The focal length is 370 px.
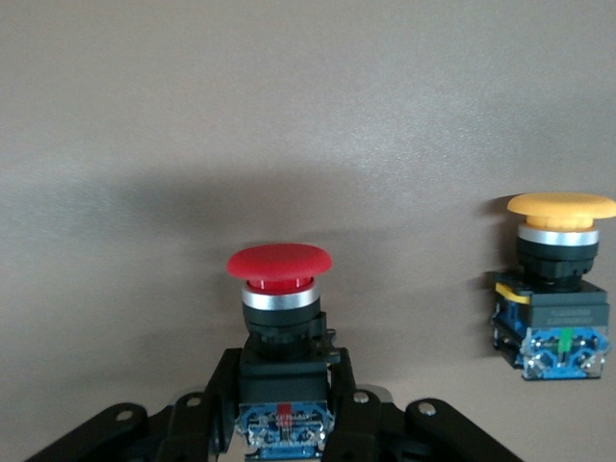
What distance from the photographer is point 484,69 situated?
6.41 inches

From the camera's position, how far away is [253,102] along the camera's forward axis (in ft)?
0.540

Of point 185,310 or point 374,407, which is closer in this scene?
point 374,407

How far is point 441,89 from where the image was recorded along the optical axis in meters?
0.164

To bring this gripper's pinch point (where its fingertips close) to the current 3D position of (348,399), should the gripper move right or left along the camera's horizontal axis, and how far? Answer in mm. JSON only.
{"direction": "right", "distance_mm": 23}

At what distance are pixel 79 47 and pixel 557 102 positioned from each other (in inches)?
8.36

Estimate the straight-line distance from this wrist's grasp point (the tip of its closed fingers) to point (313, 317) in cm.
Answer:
4.2

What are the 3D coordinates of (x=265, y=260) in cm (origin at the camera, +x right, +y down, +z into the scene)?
(-1.6, 1.0, 13.5)

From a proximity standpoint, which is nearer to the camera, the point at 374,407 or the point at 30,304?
the point at 374,407

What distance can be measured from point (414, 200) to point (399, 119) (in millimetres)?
37

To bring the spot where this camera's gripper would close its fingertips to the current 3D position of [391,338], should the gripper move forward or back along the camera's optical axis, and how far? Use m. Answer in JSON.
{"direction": "forward", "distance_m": 0.019}

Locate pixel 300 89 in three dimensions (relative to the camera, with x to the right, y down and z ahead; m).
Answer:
(-0.004, -0.063, 0.164)

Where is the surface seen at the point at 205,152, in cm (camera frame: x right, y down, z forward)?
(-4.7, -3.6, 16.8)

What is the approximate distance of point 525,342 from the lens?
15.4cm

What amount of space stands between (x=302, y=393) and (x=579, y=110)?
171 mm

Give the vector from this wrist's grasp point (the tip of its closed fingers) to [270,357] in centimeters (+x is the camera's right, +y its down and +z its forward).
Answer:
(-0.3, -1.5, -3.0)

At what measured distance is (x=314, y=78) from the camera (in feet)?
0.535

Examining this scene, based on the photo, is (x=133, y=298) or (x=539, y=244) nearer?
(x=539, y=244)

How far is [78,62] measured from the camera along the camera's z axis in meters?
0.161

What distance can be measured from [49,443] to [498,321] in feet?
0.768

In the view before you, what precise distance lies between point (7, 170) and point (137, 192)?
0.195 feet

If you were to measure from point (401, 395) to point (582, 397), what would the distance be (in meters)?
0.093

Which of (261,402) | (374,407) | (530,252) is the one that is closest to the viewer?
(374,407)

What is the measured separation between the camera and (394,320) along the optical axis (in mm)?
182

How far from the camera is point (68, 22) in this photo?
0.158 meters

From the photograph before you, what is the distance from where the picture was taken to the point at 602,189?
0.563 ft

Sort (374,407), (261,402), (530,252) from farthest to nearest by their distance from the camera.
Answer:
(530,252)
(261,402)
(374,407)
